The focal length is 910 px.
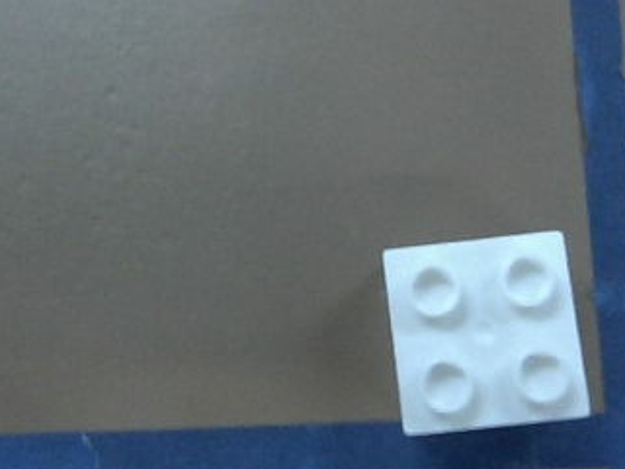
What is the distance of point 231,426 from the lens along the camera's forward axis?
0.177m

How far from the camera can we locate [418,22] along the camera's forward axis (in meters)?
0.184

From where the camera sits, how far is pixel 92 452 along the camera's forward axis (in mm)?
179

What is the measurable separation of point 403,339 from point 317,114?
52mm

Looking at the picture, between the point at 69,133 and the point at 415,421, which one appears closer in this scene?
the point at 415,421

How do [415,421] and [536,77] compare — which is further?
[536,77]

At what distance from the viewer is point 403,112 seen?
0.182 m

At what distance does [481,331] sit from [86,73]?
0.097 m

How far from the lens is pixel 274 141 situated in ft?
0.602

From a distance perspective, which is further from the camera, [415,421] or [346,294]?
[346,294]

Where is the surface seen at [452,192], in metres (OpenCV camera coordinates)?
(0.028, -0.008, 0.179)

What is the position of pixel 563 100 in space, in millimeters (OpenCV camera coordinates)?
(50, -27, 179)

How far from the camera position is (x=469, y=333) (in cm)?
15.5

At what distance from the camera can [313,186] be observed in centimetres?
18.2

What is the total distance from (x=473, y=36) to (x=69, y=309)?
0.098 metres

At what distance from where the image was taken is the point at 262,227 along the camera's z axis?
0.595 feet

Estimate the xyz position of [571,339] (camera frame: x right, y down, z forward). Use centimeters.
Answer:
(4.4, 1.8, 15.4)

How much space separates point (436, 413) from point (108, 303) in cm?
6.9

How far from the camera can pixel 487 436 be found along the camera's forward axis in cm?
17.3

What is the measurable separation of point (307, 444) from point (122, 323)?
0.142 feet

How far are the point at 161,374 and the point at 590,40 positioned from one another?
0.108 m
